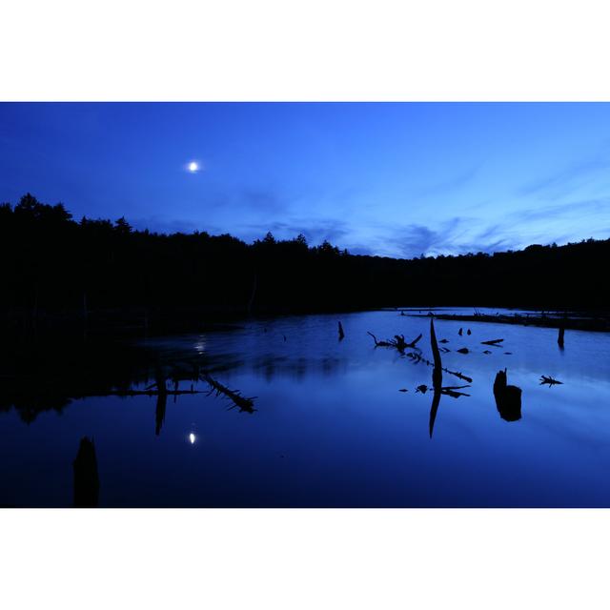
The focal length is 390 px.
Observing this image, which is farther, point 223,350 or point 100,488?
point 223,350

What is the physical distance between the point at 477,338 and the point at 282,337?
2188 cm

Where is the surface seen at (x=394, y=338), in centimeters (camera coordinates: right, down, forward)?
(991, 376, 4284)

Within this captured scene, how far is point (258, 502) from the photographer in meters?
8.59

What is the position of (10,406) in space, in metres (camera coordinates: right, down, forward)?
(-12.01, 4.15, 15.74)

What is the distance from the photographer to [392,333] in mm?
52594

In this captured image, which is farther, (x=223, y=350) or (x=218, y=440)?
(x=223, y=350)

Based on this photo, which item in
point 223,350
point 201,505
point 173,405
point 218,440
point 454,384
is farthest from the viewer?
point 223,350

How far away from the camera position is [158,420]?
14062 mm

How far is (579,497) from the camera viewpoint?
366 inches

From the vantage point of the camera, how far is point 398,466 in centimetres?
1054

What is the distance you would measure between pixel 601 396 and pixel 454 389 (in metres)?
6.98

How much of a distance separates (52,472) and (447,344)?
114 feet

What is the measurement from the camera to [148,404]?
16375 millimetres

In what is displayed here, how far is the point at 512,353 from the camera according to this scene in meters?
31.9

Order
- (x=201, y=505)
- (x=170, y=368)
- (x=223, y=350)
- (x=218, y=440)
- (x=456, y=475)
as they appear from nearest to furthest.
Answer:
(x=201, y=505), (x=456, y=475), (x=218, y=440), (x=170, y=368), (x=223, y=350)

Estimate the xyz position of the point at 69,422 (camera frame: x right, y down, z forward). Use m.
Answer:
(-8.72, 4.35, 14.23)

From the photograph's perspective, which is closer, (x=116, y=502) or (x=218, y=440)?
(x=116, y=502)

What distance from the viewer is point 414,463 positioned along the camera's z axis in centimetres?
1077

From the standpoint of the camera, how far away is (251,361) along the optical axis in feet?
93.7

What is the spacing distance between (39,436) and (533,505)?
569 inches

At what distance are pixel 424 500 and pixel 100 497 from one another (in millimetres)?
7422

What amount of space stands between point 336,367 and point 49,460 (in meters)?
18.1
